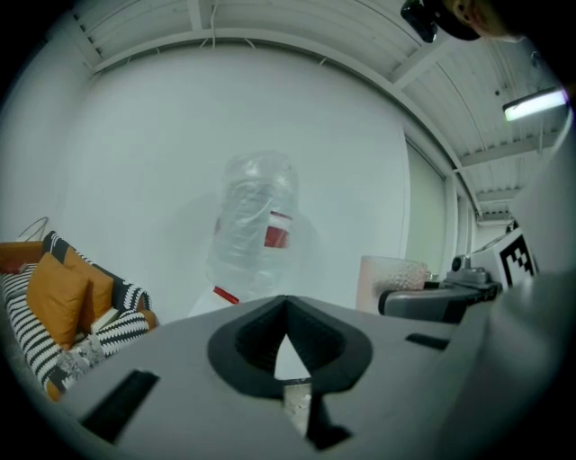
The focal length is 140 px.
- What is the distance between the camera and the spot at pixel (243, 151)? In m, please. Round it.
- ~0.59 m
- What's the distance to the spot at pixel (374, 228) from the camera position? In m, please. Round it.
- ~0.78 m
- How much is the distance from the spot at pixel (167, 267) to the spot at pixel (374, 228)? In m, please. Round it.
- ~1.17 m
- Is the spot at pixel (230, 113) less than 0.4 m away from where the picture was taken? Yes or no?
- no
